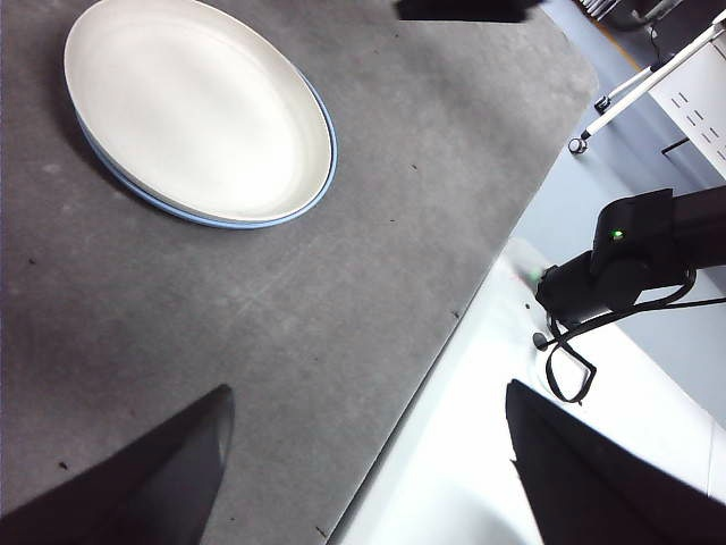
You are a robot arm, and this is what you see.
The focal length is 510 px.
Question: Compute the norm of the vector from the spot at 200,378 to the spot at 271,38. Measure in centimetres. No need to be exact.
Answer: 34 centimeters

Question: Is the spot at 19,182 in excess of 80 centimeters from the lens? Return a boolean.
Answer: false

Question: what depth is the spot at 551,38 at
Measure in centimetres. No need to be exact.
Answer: 81 centimeters

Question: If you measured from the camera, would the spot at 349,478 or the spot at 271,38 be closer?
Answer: the spot at 349,478

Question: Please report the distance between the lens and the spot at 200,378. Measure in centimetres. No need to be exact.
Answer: 33 centimeters

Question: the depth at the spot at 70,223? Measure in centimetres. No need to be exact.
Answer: 33 centimeters

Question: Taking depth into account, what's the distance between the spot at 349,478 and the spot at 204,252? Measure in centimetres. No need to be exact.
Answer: 19 centimeters

